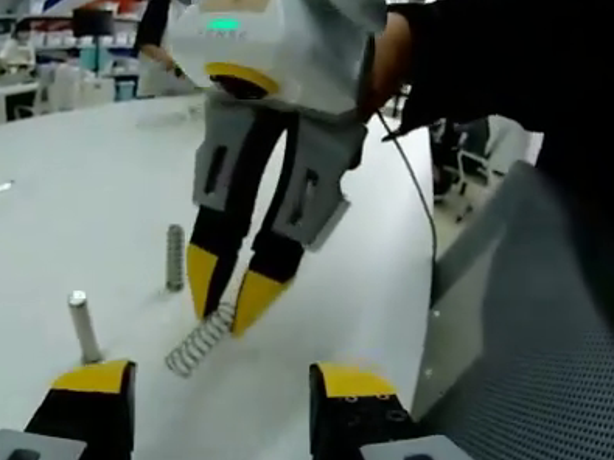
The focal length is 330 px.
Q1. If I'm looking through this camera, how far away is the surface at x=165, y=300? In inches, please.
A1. Depth: 9.7 inches.

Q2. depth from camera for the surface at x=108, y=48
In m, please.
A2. The camera is 3.038 metres from the surface at x=108, y=48.

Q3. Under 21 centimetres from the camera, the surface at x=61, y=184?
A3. No.

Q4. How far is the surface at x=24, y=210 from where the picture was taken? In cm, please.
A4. That's 30.3 centimetres.

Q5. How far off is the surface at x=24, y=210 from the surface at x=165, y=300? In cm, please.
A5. I get 26.0 centimetres.

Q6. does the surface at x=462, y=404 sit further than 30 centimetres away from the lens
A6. No.

